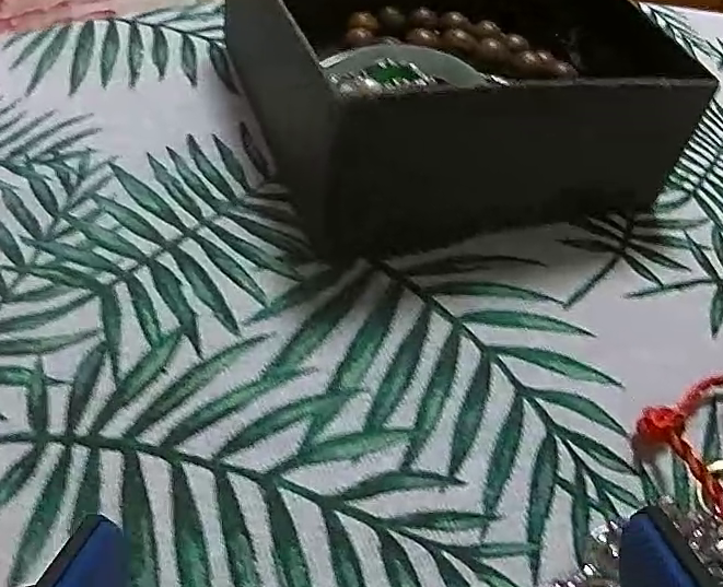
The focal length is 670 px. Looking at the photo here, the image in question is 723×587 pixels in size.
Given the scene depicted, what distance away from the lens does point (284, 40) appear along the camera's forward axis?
17.1 centimetres

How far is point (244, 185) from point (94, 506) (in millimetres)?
109

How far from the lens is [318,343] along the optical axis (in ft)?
0.562

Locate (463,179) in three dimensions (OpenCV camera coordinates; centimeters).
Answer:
(2.7, -3.1, 17.9)

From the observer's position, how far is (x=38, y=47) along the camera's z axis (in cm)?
24.5

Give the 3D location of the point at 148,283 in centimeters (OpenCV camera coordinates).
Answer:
(-5.8, -0.3, 17.6)

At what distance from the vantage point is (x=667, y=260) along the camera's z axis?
21.0cm

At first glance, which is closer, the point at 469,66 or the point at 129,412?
the point at 129,412

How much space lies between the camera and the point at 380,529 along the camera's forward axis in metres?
0.142

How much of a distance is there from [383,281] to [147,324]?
0.065 m

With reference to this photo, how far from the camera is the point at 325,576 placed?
5.25 inches

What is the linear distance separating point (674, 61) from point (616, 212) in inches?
2.23

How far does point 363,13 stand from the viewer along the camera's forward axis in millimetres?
257

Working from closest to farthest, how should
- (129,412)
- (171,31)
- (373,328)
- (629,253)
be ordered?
(129,412)
(373,328)
(629,253)
(171,31)

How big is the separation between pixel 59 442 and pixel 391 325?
0.293ft

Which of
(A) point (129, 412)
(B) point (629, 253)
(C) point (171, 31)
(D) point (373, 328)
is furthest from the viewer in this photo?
(C) point (171, 31)

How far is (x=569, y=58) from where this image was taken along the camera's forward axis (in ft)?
0.808

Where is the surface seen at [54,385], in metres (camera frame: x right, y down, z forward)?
(-0.076, 0.022, 0.153)

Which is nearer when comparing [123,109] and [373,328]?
[373,328]

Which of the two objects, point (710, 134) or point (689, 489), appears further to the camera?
point (710, 134)

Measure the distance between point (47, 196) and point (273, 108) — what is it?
2.97 inches

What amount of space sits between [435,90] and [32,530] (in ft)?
0.442

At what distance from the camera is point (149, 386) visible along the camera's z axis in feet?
0.513
